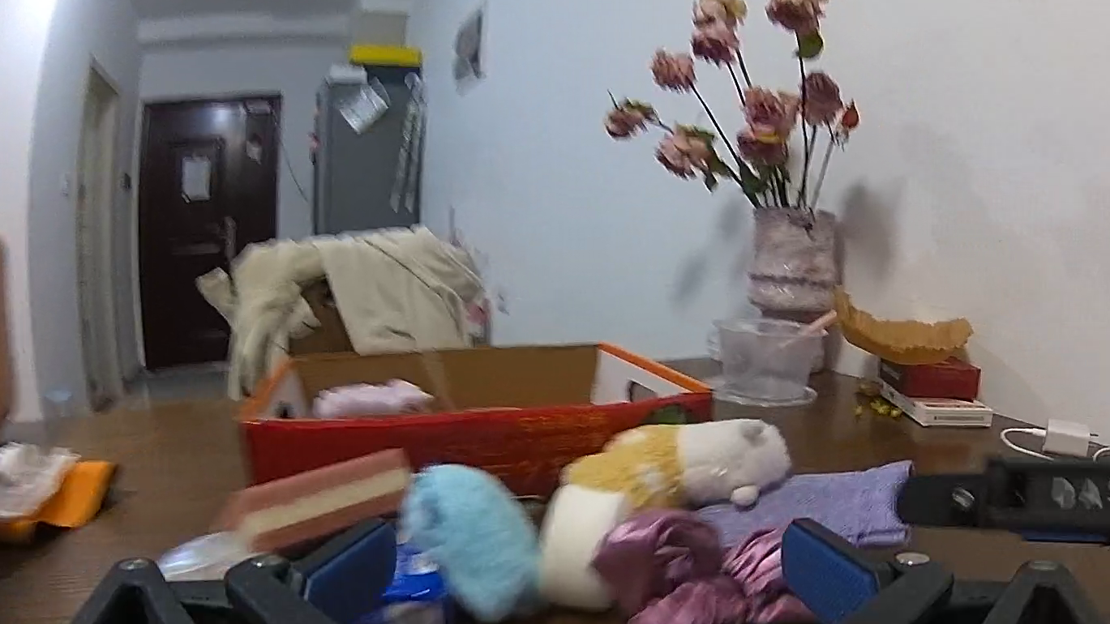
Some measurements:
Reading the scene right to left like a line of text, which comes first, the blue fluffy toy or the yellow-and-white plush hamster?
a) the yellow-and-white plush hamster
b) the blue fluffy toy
a
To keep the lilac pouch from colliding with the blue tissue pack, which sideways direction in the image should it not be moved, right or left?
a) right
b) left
b
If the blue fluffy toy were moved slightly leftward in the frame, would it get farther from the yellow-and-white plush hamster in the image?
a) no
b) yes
b
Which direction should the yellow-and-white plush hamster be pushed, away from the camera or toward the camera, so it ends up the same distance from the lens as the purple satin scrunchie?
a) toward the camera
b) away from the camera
a
